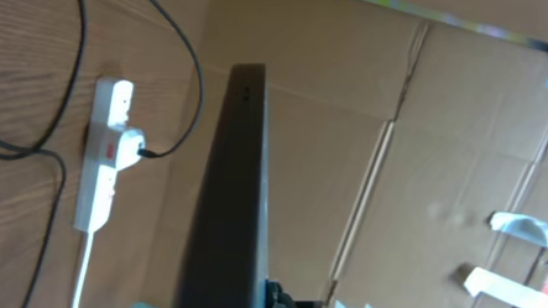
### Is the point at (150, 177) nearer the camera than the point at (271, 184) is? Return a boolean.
true

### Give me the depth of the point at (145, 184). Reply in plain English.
The point at (145, 184) has a depth from the camera of 76 centimetres.

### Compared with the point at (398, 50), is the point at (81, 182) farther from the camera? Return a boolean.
false

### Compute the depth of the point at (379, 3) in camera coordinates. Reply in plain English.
Looking through the camera, the point at (379, 3) is about 82 centimetres away.

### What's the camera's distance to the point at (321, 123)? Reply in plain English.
The z-distance from the camera to the point at (321, 123) is 87 centimetres.

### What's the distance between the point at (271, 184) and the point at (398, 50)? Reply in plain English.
The distance separating the point at (271, 184) and the point at (398, 50) is roughly 38 centimetres.

